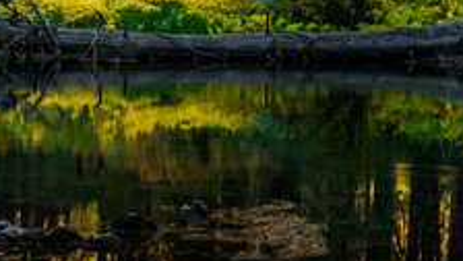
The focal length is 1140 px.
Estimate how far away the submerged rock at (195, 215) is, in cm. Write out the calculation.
Opposite edges: (176, 217), (212, 217)
Physical size ≈ 22.6 cm
Size in pixels = 212 - 176 = 36 px
Depth = focal length × physical size / size in pixels = 1140 × 22.6 / 36 = 715.7 cm
